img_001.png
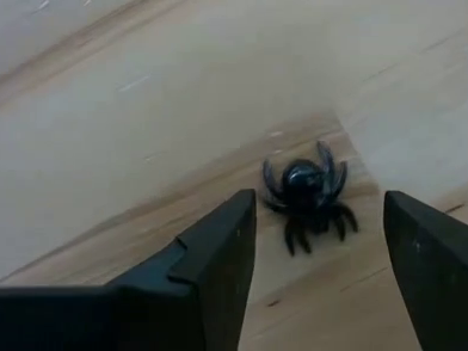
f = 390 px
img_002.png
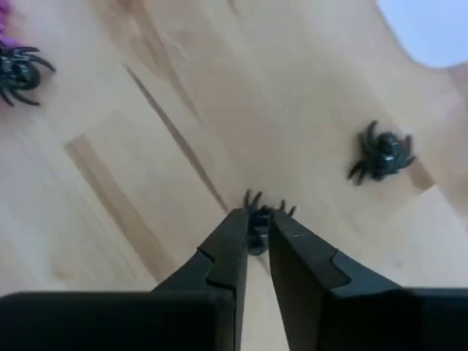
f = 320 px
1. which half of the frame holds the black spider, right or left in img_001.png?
right
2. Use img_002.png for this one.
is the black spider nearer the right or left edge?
left
